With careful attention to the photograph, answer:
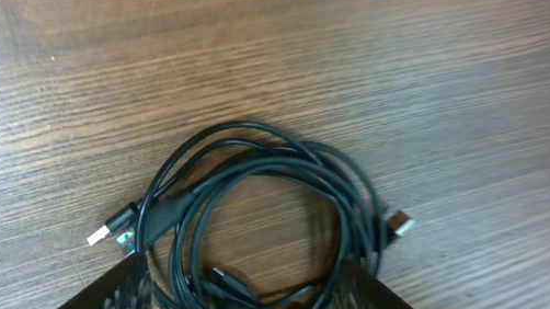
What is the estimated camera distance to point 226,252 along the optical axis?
20.5cm

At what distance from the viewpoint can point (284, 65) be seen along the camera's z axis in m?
0.20

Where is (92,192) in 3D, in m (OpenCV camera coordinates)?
(-0.095, 0.020, 0.178)

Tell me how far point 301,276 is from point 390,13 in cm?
16.7

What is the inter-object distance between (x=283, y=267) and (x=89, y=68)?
0.509 feet

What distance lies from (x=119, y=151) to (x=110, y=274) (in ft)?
0.38

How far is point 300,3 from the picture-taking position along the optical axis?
19.7 cm

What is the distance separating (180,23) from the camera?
0.588 ft

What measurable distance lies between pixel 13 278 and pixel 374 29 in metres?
0.24

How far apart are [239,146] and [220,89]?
33mm

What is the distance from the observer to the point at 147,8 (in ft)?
0.57

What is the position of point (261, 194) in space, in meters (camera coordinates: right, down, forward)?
(-0.008, 0.023, 0.206)

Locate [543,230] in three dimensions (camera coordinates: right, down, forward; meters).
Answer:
(0.199, 0.056, 0.278)

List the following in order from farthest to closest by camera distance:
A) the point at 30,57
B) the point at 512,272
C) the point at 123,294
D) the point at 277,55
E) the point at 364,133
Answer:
the point at 512,272 > the point at 364,133 > the point at 277,55 > the point at 30,57 > the point at 123,294

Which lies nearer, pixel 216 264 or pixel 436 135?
pixel 216 264

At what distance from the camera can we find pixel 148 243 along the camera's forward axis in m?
0.18

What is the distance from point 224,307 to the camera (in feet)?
0.66

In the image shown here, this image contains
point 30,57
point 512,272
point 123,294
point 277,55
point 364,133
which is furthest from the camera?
point 512,272

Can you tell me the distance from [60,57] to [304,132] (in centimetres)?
13.3

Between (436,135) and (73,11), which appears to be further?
(436,135)

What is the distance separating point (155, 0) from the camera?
0.17m

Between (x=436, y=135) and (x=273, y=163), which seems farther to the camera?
(x=436, y=135)

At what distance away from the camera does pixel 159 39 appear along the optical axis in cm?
17.7
